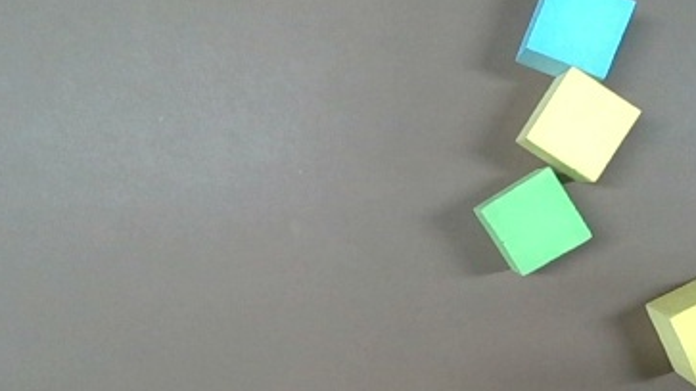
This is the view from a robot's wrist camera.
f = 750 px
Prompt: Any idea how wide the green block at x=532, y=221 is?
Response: roughly 63 millimetres

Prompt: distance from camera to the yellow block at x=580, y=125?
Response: roughly 532 millimetres

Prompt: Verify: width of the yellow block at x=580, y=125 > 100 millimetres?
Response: no

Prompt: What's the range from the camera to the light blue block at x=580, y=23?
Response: roughly 525 millimetres

